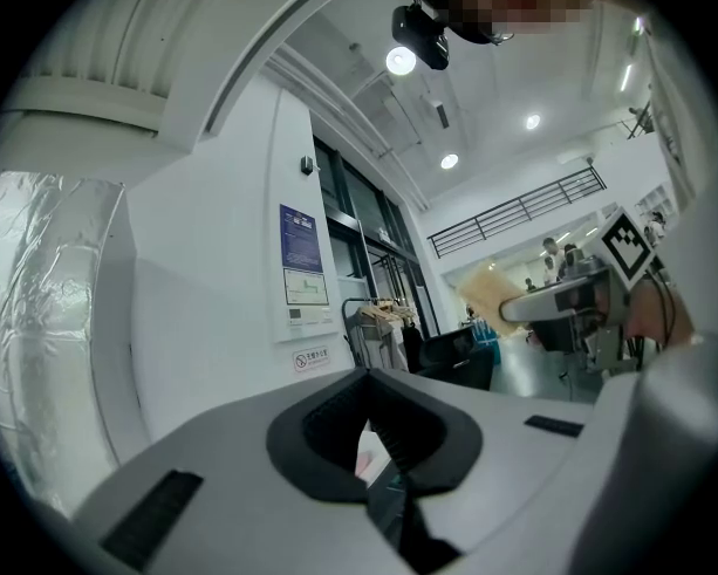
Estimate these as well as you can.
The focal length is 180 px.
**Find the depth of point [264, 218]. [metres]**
Point [264, 218] sits about 0.923 metres away.

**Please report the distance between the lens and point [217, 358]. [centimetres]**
Close to 55.5 centimetres.

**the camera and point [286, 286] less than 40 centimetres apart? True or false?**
false

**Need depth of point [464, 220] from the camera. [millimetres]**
It's roughly 4111 millimetres from the lens.

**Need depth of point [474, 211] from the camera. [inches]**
About 156.0 inches.

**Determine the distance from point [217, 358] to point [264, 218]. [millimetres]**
Roughly 777 millimetres in a straight line.

